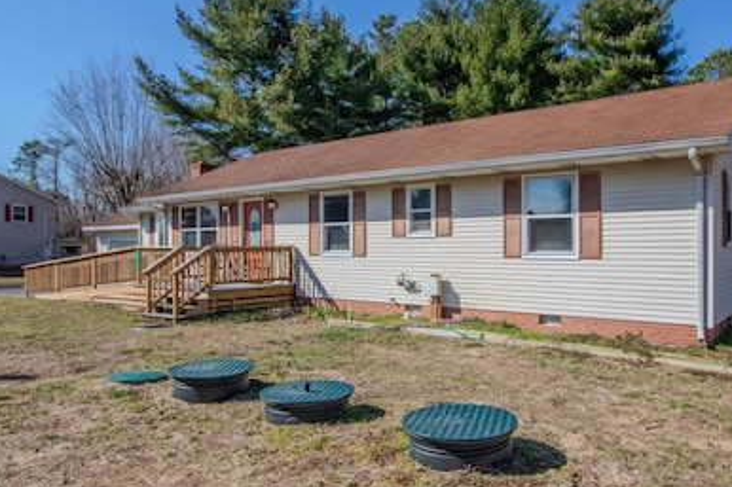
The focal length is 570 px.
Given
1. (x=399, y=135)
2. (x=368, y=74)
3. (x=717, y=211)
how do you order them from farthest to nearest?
1. (x=368, y=74)
2. (x=399, y=135)
3. (x=717, y=211)

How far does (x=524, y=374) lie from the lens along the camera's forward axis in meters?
6.95

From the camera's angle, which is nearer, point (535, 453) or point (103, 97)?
point (535, 453)

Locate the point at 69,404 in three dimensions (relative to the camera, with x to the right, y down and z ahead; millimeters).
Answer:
(-2991, 1622, 5895)

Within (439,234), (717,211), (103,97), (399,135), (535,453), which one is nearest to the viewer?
(535,453)

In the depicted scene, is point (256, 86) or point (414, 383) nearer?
point (414, 383)

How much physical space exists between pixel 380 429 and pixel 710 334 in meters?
5.93

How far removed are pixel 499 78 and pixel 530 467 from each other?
22142mm

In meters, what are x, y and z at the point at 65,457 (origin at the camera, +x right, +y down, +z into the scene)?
(-2.29, 1.63, 4.46)

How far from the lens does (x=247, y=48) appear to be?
26.0m

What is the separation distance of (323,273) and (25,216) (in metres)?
30.3

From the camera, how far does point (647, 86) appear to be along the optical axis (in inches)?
928

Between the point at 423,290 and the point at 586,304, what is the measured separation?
3.20 meters

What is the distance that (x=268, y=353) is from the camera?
842cm

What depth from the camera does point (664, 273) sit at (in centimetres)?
843

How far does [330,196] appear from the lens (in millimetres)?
12983

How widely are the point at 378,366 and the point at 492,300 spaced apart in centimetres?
360

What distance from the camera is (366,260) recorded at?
12.3 m

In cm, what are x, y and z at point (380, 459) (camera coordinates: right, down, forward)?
(11, 160, 426)

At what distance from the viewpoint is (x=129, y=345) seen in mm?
9328

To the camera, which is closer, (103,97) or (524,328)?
(524,328)

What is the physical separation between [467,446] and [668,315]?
5.97 metres

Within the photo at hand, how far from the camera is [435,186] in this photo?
11.1 m
